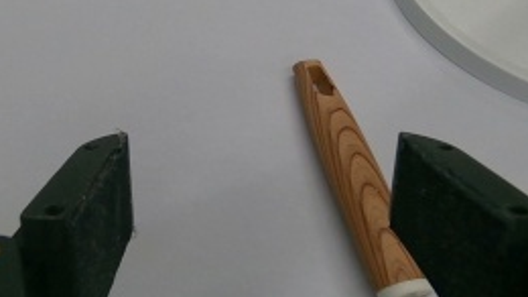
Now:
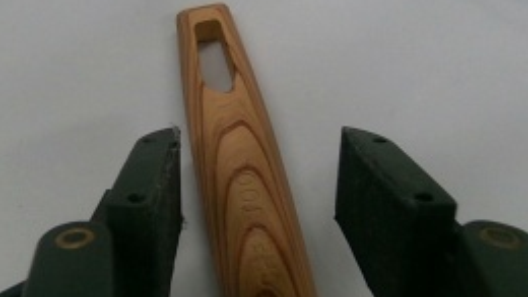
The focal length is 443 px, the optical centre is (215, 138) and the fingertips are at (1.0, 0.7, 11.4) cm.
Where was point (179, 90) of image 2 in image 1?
[300, 115]
